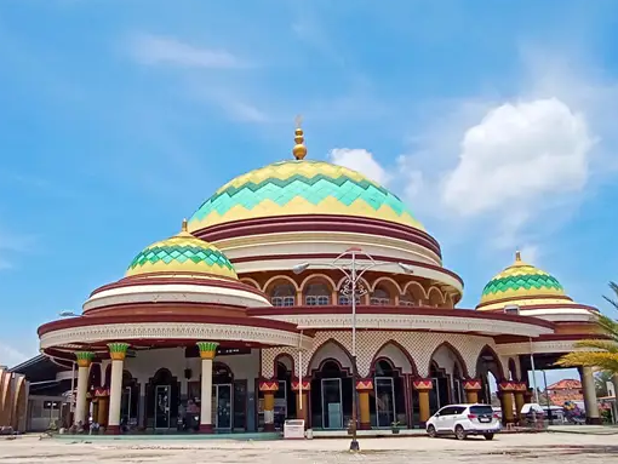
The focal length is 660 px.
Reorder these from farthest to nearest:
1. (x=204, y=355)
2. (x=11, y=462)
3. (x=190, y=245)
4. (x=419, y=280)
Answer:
(x=419, y=280)
(x=190, y=245)
(x=204, y=355)
(x=11, y=462)

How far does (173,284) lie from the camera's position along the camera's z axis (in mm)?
30069

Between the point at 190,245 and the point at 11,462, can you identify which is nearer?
the point at 11,462

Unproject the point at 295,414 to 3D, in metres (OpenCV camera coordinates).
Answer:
(-0.69, 8.70, 30.60)

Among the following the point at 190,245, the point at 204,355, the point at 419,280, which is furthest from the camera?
the point at 419,280

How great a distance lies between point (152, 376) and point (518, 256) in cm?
2630

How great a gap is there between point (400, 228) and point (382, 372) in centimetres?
1129

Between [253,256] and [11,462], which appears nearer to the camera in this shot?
[11,462]

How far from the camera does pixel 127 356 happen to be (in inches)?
1248

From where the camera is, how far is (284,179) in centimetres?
4236

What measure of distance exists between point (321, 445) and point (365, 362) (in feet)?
29.0

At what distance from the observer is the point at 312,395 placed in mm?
31521

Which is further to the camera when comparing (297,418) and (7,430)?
(7,430)

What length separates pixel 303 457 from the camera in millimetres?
17001

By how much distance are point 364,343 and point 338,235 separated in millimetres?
8789

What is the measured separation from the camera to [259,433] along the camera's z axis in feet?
89.2

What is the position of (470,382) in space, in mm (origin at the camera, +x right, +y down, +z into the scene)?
(8076, 7616, 33032)

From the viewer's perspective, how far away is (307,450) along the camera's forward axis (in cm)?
1988

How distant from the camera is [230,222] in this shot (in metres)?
39.6

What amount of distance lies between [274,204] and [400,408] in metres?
15.2

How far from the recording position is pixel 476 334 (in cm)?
3437

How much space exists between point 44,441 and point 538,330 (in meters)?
26.1

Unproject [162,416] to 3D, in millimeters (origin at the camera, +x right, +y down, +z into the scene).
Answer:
(-7263, 9183, 31813)
